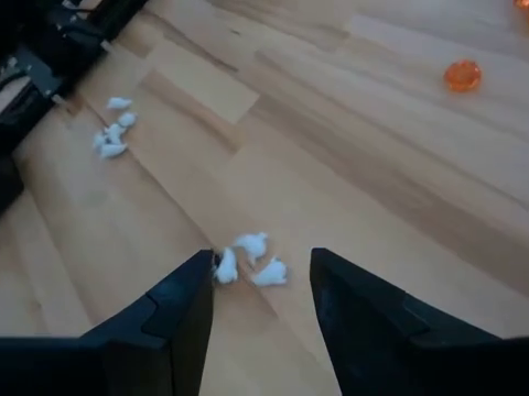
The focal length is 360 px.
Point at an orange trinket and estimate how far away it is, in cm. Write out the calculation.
Pixel: (464, 75)
Edge pixels: (454, 62), (471, 89)
Span in pixels = √((471 - 454)² + (89 - 62)²) = 32 px
True span ≈ 2.4 cm
Depth = focal length × true span / span in pixels = 360 × 2.4 / 32 = 27.0 cm
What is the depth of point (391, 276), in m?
0.237
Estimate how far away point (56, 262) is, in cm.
39.2
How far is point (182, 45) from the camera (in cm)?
45.2
